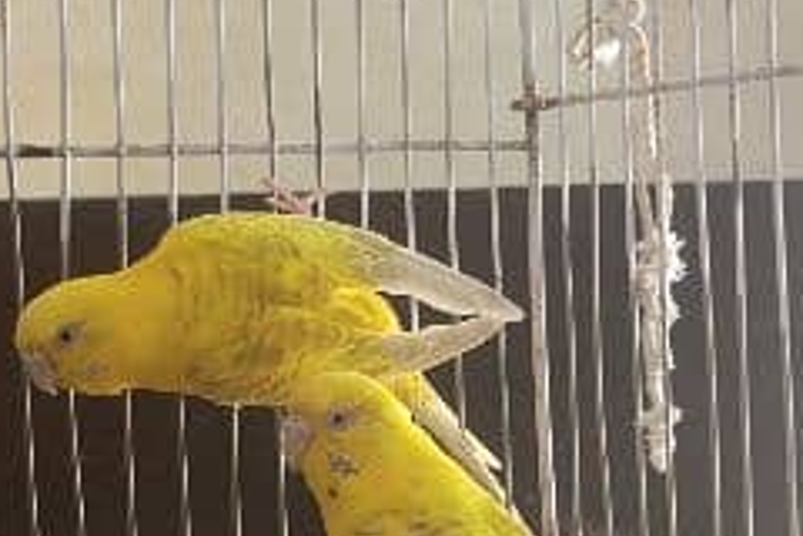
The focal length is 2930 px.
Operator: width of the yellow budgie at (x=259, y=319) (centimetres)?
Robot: My estimate is 4.9 centimetres.
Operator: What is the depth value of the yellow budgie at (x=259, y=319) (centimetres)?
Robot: About 77.3 centimetres from the camera.
